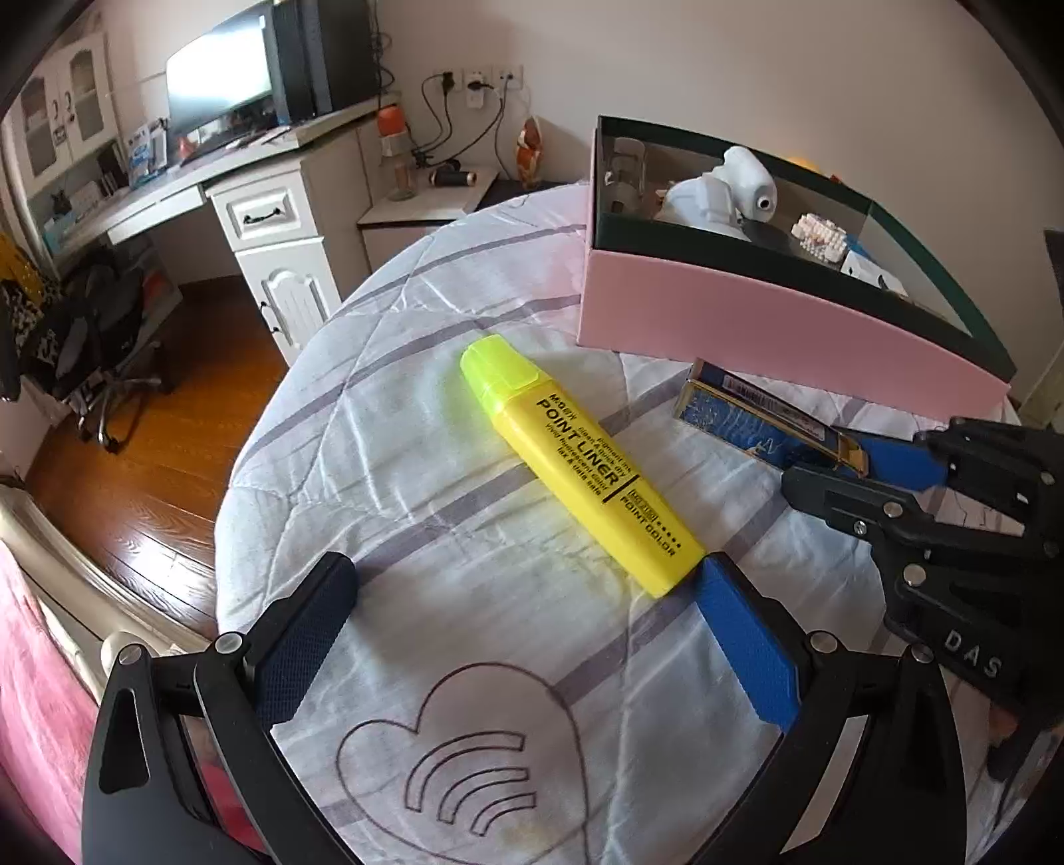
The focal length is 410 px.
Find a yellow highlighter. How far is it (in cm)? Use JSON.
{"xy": [563, 446], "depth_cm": 11.7}
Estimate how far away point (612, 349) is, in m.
0.161
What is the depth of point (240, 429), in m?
1.018
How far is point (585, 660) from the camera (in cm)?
9.3
